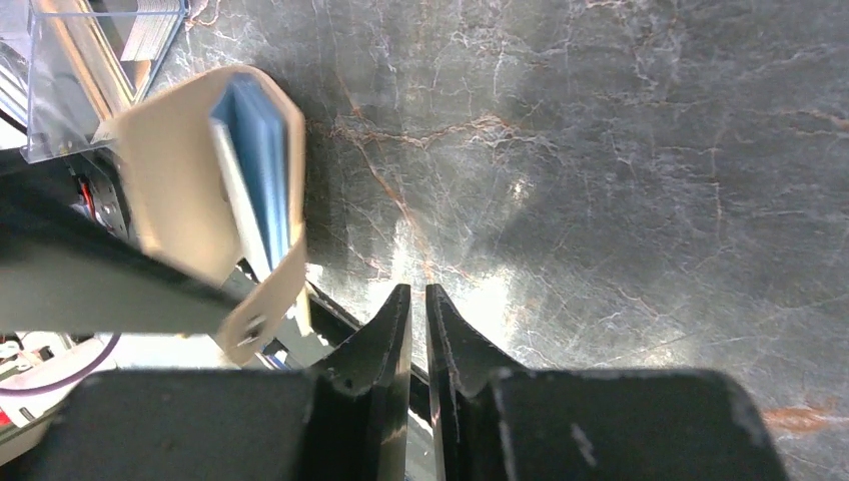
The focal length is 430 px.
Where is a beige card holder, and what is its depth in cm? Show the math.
Pixel: (175, 190)
Endpoints: (192, 79), (267, 341)
Size in pixels = √((267 - 192)² + (341 - 79)²) = 273 px
Actual size ≈ 9.7 cm
Distance = focal length × actual size / size in pixels = 430 × 9.7 / 273 = 15.3 cm
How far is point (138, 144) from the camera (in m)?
0.130
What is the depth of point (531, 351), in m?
0.158
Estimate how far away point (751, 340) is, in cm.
10.9
